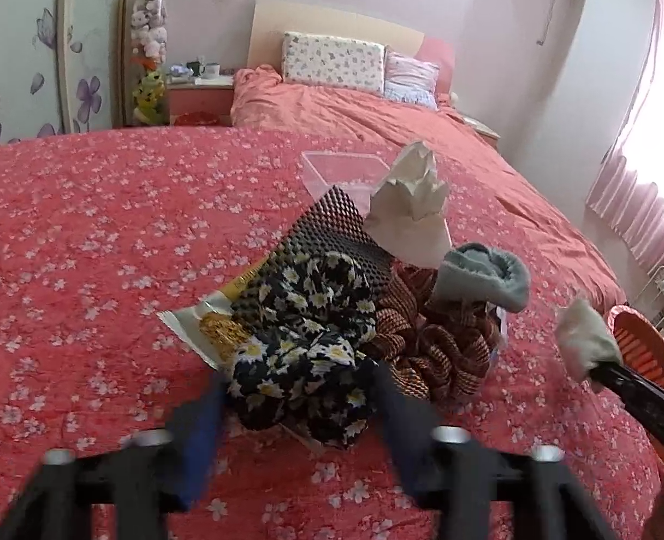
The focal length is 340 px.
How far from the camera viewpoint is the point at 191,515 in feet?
0.358

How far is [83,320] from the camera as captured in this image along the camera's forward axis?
0.165 meters

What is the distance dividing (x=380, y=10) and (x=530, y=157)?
1.909 meters

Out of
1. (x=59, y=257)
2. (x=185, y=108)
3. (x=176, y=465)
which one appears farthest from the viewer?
(x=185, y=108)

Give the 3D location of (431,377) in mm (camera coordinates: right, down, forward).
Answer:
(50, 53, 158)

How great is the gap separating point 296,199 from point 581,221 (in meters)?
2.887

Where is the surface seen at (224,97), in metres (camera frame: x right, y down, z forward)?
(-0.613, -1.029, 1.737)

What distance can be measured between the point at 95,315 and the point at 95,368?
1.58 inches

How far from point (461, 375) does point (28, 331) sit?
255 mm

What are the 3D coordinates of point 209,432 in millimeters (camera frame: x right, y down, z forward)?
(-33, 44, 80)

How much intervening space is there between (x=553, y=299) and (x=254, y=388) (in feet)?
1.069

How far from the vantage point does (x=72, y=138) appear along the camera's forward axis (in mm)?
347

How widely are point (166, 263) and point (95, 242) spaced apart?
0.223 feet

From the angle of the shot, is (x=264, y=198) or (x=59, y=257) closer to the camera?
(x=59, y=257)

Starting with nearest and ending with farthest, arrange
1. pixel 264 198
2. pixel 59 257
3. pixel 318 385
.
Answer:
pixel 318 385 < pixel 59 257 < pixel 264 198

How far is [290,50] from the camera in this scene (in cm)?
174.6

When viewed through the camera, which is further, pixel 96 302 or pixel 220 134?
pixel 220 134

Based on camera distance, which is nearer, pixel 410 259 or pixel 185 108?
pixel 410 259

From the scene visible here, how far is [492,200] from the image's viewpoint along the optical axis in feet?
1.457

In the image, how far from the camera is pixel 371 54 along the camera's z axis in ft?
6.193

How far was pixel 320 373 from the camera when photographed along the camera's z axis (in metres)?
0.118

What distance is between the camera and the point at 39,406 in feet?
0.383

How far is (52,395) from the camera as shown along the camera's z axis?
12.5cm
